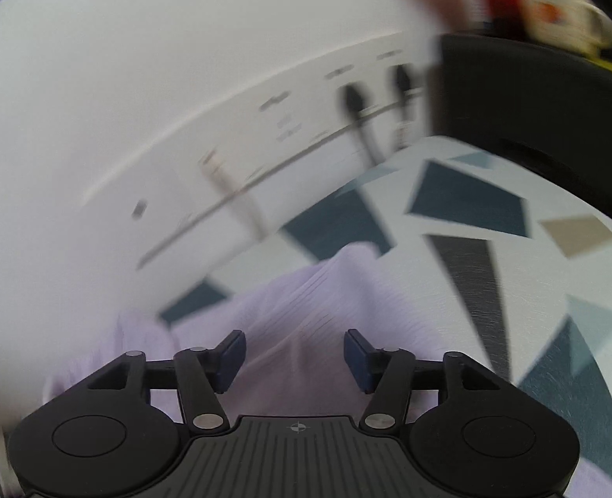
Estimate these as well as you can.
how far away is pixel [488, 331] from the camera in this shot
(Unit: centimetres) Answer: Its depth is about 17.1 cm.
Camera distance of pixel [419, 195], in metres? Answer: Its depth is about 0.290 m.
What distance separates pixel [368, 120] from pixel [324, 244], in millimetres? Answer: 168 mm
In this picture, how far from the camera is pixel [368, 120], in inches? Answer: Roughly 13.0 in.
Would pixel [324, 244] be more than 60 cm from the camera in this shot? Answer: nope
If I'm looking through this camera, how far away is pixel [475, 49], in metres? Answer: Close to 0.236 m.
